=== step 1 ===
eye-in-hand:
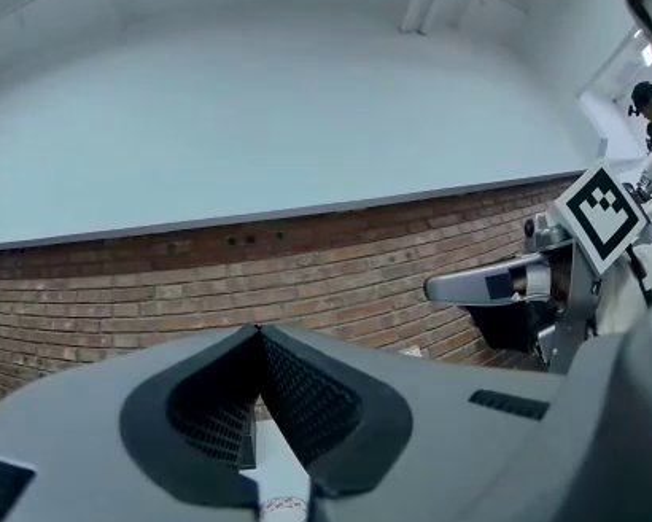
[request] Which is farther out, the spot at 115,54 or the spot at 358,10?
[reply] The spot at 358,10.
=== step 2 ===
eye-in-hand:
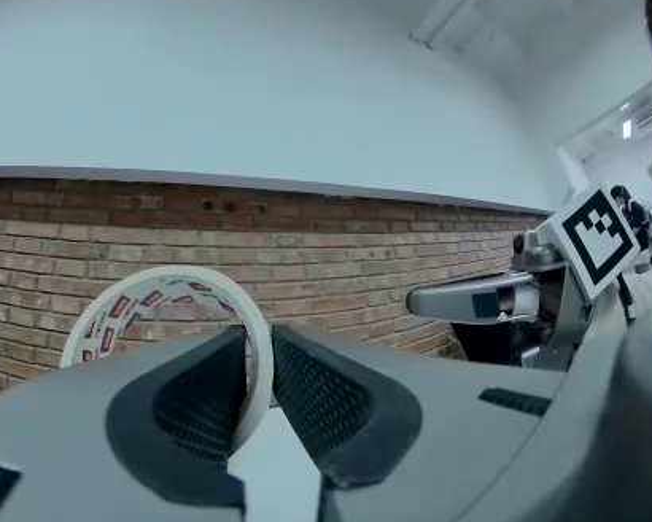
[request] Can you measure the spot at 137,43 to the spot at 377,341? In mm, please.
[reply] 1605 millimeters.
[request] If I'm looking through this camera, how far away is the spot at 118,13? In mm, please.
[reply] 456 millimeters.
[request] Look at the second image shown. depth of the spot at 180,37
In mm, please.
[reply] 611 millimeters.
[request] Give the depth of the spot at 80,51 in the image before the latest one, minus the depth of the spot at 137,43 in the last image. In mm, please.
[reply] 181 millimeters.
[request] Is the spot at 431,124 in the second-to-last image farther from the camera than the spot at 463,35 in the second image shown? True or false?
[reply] False.
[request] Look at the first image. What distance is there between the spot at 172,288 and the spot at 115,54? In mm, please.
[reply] 1583 millimeters.
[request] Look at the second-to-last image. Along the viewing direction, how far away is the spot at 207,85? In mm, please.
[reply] 901 millimeters.
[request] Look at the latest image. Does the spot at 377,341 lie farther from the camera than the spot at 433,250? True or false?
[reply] False.
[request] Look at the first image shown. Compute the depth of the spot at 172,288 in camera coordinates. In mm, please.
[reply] 833 millimeters.
